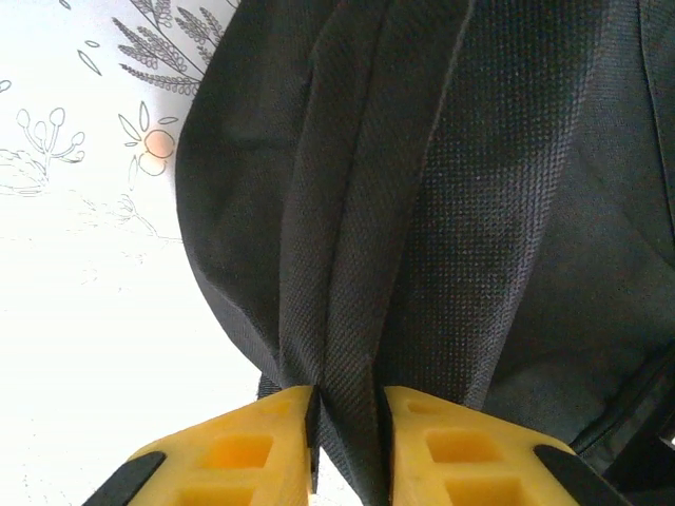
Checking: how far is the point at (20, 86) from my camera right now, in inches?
The depth is 5.2 inches.
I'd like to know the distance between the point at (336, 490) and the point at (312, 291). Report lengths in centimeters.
Estimated: 21.4 centimeters.
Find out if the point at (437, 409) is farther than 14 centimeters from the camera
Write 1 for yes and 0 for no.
0
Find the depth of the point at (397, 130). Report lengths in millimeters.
I'd say 78 millimeters.
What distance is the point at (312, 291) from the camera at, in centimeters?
Depth: 9.1 centimeters.
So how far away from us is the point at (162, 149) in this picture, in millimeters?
Its depth is about 156 millimeters.
